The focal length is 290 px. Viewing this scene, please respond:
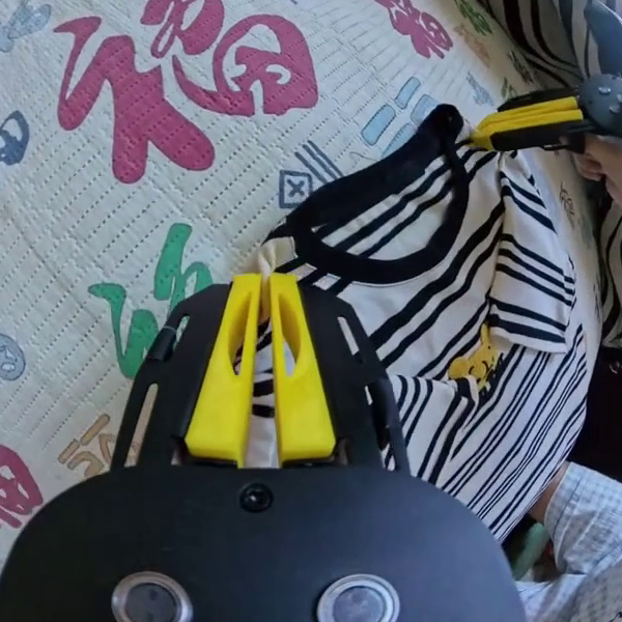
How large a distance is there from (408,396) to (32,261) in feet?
1.110

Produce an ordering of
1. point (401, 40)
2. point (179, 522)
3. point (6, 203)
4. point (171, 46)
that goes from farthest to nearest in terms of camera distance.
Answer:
point (401, 40) → point (171, 46) → point (6, 203) → point (179, 522)

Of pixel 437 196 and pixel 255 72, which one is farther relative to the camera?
pixel 437 196

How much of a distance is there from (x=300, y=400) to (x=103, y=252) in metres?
0.180

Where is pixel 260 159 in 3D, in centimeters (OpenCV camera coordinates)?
(-3.7, -11.7, 20.3)

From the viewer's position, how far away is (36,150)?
13.5cm

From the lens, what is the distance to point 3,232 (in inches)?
5.21

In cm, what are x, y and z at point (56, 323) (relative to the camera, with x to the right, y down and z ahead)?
(-18.2, 1.6, 15.9)

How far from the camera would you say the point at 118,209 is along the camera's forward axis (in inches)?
6.62

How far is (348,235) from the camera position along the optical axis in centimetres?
23.3

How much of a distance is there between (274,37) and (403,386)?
13.91 inches

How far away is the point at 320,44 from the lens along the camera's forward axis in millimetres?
216

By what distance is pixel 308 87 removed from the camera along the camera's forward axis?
0.214 m

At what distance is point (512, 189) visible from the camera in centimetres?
31.6

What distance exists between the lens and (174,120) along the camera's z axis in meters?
0.175

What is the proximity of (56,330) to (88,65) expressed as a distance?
0.745 feet

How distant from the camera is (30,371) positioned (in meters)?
0.154

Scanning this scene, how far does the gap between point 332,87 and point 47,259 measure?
28.9 cm

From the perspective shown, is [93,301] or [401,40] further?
[401,40]

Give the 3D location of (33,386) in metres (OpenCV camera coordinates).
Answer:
(-0.209, 0.069, 0.156)

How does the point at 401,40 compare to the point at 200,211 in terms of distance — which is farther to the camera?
the point at 401,40

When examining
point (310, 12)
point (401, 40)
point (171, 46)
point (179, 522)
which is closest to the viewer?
point (179, 522)

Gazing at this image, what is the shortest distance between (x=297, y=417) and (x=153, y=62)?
0.278 meters
